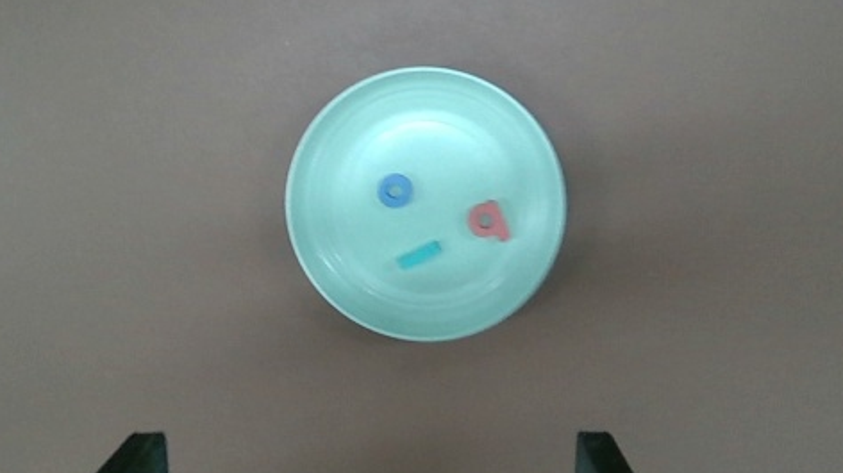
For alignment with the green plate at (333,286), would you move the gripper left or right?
left
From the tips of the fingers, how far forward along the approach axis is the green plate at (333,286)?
roughly 0.342 m
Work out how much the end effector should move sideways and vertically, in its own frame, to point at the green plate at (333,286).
0.053 m left and 0.041 m down
